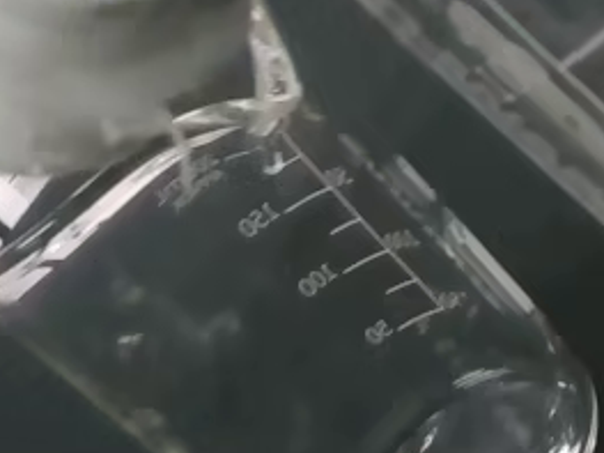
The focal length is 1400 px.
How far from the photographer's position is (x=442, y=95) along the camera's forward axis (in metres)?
0.388

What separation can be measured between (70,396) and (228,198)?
22.7 cm

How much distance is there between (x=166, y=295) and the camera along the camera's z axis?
0.208 metres

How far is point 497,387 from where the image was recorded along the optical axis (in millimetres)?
240

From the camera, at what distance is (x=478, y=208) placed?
32.8 centimetres

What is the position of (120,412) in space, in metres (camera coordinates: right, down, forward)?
(-0.028, 0.029, 0.219)

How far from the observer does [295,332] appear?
0.219 meters

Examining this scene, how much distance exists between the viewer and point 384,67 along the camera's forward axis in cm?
43.3

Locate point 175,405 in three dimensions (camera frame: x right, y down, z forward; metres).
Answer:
(-0.019, 0.028, 0.217)

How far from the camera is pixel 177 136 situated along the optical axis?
0.196 meters

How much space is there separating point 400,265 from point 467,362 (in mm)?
25

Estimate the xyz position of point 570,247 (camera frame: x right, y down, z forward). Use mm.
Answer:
(56, 4, 289)

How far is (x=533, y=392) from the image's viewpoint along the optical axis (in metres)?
0.240

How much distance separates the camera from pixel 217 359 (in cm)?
21.5
